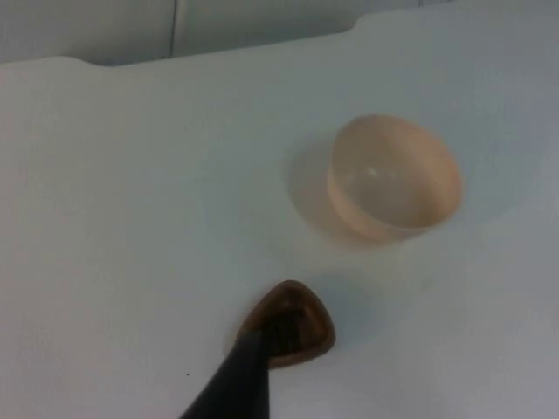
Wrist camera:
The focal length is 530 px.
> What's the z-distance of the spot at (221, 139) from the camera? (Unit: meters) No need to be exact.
0.61 meters
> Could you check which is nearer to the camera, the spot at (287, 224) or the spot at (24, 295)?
The spot at (24, 295)
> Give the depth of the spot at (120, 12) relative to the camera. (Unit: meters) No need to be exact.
0.58 meters
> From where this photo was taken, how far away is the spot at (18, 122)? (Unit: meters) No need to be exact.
0.55 meters
